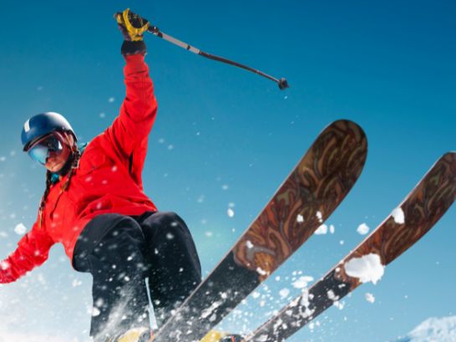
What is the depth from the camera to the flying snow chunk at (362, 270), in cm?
401.2
